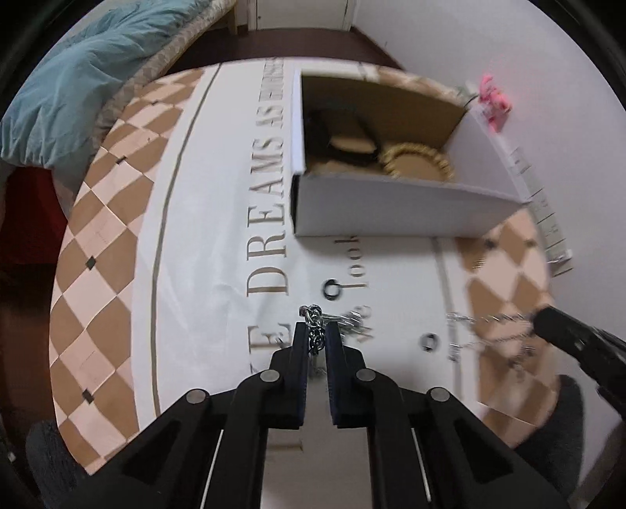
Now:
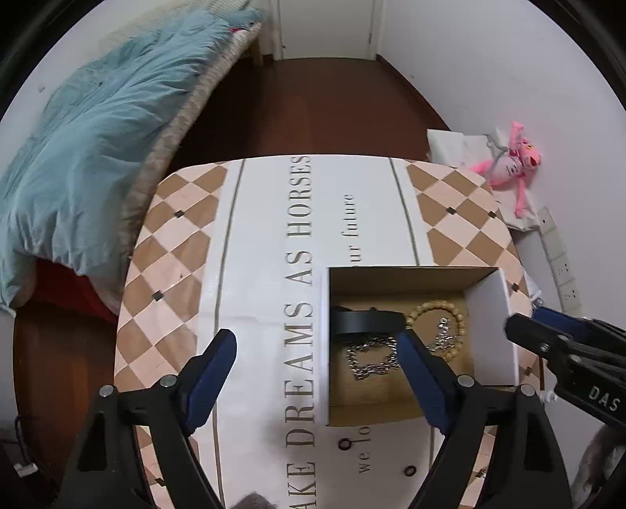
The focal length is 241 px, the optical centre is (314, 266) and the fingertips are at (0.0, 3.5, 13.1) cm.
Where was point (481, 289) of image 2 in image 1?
[459, 135]
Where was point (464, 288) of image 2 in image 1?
[442, 143]
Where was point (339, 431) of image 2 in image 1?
[321, 269]
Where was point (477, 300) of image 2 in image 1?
[457, 147]
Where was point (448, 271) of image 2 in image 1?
[421, 105]
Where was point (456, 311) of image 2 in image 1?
[438, 158]
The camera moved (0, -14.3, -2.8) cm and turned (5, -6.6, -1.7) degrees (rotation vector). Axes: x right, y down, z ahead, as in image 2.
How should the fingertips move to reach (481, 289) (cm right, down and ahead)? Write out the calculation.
In image 1: (459, 135)
Lens distortion: too large to triangulate
Depth by eye ≈ 21.3 cm
Right of the camera ≈ 18.0 cm
Down from the camera ≈ 2.5 cm
Offset = (right, down, depth) - fingertips = (18.0, 2.5, 21.3) - (0.0, 3.5, 13.1) = (18.0, -1.0, 8.2) cm
Is that point where the fingertips would close? no
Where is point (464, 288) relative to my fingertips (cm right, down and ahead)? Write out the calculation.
In image 1: (442, 143)
Lens distortion: too large to triangulate
Depth by eye ≈ 23.5 cm
Right of the camera ≈ 17.0 cm
Down from the camera ≈ 2.5 cm
Offset = (right, down, depth) - fingertips = (17.0, 2.5, 23.5) - (0.0, 3.5, 13.1) = (17.0, -1.0, 10.4) cm
Is that point where the fingertips would close? no
